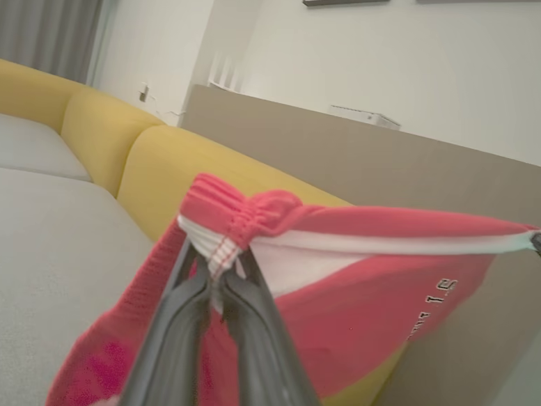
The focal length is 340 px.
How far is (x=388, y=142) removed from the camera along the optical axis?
0.966 m

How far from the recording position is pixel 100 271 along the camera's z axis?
0.711 meters

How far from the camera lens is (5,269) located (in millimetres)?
592

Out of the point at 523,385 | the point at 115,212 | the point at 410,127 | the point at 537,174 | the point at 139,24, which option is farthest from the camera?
the point at 139,24

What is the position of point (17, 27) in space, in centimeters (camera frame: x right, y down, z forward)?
(-213.8, -151.3, 255.4)

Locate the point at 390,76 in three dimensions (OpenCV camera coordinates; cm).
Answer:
(43.1, -46.1, 132.4)

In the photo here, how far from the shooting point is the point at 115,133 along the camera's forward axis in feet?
4.806

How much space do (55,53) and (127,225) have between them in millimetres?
2744

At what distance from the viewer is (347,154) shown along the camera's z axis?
1044 millimetres

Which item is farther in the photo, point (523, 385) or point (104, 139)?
point (104, 139)

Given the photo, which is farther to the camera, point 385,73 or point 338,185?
point 385,73

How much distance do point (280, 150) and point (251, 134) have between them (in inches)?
6.97

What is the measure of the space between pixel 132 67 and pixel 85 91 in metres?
0.396

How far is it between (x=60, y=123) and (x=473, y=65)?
2.369m

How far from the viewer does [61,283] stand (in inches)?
24.38

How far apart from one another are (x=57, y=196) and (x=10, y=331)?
0.644m

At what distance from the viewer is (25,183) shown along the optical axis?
1.013 metres

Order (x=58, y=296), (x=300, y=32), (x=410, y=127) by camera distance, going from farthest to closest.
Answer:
(x=300, y=32) > (x=410, y=127) > (x=58, y=296)

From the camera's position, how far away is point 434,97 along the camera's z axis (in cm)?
121.3

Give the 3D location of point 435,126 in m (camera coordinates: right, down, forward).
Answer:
(0.531, -0.250, 1.201)

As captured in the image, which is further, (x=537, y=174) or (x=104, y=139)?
(x=104, y=139)

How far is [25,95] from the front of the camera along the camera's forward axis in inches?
80.05

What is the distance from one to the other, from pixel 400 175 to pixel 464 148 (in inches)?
5.94
